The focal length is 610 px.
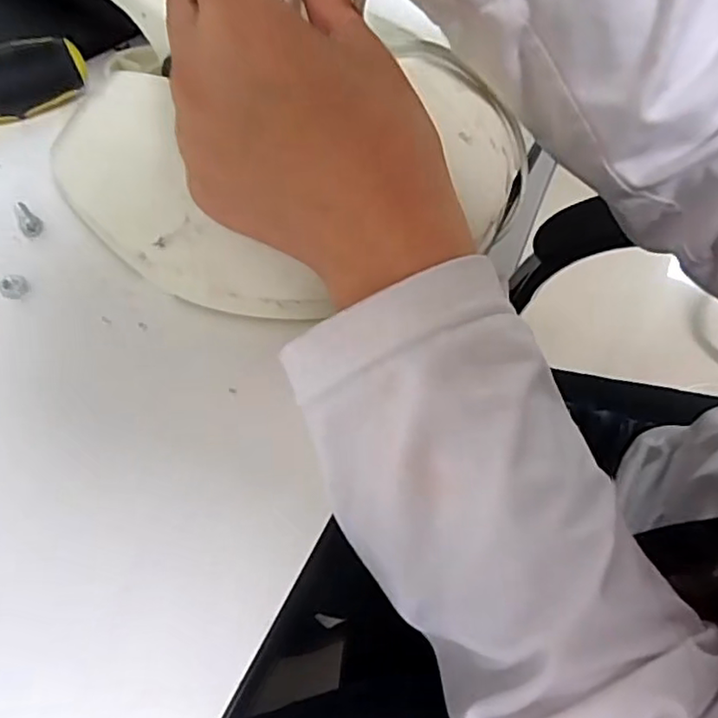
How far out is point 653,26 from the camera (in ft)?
0.748

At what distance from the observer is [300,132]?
18.0 cm

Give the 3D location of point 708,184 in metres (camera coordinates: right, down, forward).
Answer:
(0.147, -0.073, 0.260)

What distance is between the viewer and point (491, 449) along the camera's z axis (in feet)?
0.575

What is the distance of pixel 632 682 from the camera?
165 millimetres

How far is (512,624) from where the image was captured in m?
0.175

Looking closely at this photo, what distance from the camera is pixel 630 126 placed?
25.0 cm

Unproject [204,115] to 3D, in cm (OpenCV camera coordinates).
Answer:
(-4.6, -7.3, 18.5)

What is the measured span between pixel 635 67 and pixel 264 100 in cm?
14.9

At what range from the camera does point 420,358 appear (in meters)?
0.179

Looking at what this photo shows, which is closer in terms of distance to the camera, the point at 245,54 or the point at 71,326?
the point at 245,54

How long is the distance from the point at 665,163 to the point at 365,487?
0.610ft

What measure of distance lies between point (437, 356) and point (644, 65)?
0.489ft

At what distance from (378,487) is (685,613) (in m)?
0.102

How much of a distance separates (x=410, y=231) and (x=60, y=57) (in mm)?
230

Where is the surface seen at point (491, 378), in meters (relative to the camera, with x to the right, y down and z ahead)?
(0.040, 0.006, 0.181)

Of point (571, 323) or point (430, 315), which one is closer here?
point (430, 315)

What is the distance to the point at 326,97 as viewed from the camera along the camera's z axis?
0.579ft

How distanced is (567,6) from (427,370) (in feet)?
0.503

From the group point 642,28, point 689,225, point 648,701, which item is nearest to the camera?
point 648,701

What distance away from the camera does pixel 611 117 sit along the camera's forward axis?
0.251 m

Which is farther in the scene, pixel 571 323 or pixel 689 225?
pixel 571 323

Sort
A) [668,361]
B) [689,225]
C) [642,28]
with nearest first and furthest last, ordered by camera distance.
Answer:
[642,28], [689,225], [668,361]
